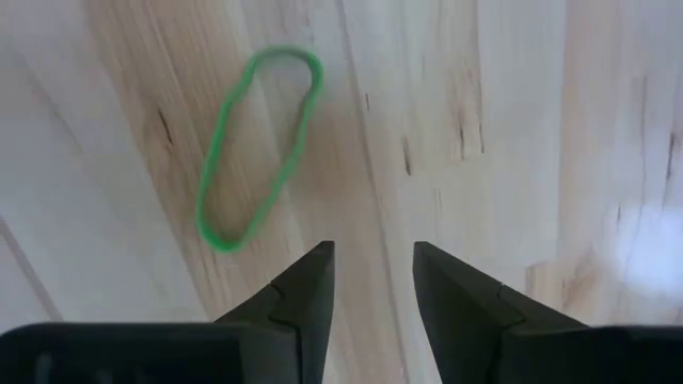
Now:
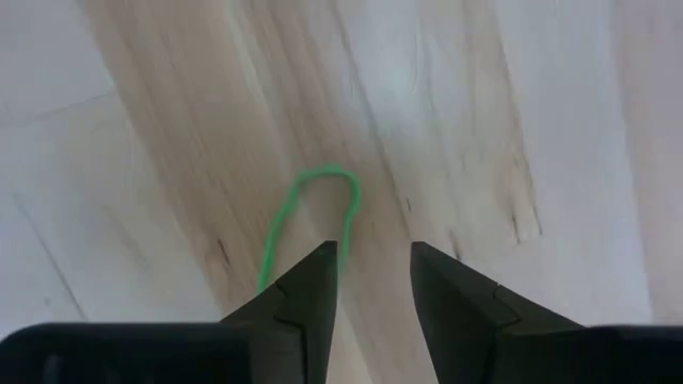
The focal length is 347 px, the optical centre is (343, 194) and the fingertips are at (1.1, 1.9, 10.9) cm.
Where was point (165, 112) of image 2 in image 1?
out of view
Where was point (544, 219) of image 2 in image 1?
[488, 138]
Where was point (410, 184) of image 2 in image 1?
[370, 80]
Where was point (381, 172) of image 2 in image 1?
[343, 58]
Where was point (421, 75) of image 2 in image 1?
out of view
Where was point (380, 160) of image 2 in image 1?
[343, 45]
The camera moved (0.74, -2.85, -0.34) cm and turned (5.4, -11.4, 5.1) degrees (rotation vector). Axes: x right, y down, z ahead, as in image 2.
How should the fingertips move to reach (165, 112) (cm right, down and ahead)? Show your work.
Match in image 1: out of view, so can't triangulate
Depth by eye ~ 11.5 cm
Right of the camera = (x - centre x) * depth / focal length = (165 - 343) * 11.5 / 347 = -5.9 cm
Down from the camera = (y - centre y) * depth / focal length = (112 - 194) * 11.5 / 347 = -2.7 cm
Offset = (right, down, depth) - fingertips = (-5.9, -2.7, 11.5) - (1.1, 1.9, 10.9) = (-7.0, -4.6, 0.6) cm
Would the fingertips close on that exact spot? no
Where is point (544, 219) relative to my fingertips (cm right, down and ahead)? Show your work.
Match in image 1: (488, 138)
Lens distortion: small
Without the rotation = (488, 138) rotated by (-5.4, 11.4, -5.1) degrees = (570, 150)
Disparity in y = 150 - 219 = -69 px
Pixels from centre = 150 - 194 = -44 px
Depth = (focal length * move down - pixels from centre * move ahead) / disparity = (347 * (-2.85) - (-44) * (-0.34)) / (-69) = (-988.95 - 14.96) / (-69) = -1003.91 / (-69) = 14.5 cm
Right of the camera = (x - centre x) * depth / focal length = (544 - 343) * 14.5 / 347 = 8.4 cm
Down from the camera = (y - centre y) * depth / focal length = (219 - 194) * 14.5 / 347 = 1.0 cm
Offset = (right, down, depth) - fingertips = (8.4, 1.0, 14.5) - (1.1, 1.9, 10.9) = (7.3, -0.9, 3.6) cm
Would the fingertips close on that exact spot? no
